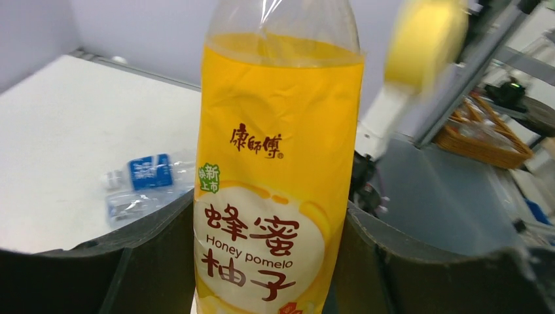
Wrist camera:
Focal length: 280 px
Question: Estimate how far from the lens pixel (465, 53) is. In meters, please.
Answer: about 0.382 m

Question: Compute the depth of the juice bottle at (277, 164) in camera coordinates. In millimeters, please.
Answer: about 79 mm

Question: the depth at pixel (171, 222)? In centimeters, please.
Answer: about 8.6 cm

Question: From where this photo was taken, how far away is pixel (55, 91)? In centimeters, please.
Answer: about 65.8 cm

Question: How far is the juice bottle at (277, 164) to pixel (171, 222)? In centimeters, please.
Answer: about 3.8 cm

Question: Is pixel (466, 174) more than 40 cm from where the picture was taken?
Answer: yes

